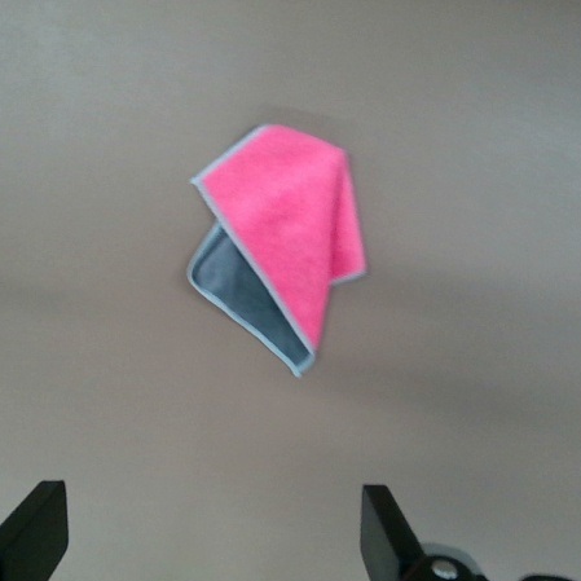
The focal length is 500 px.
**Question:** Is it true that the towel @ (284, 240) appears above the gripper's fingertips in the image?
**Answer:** yes

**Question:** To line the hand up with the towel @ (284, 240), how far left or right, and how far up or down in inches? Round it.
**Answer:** right 2, up 4

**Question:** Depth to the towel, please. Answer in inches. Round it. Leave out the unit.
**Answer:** 18

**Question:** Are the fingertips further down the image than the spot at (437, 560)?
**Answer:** no

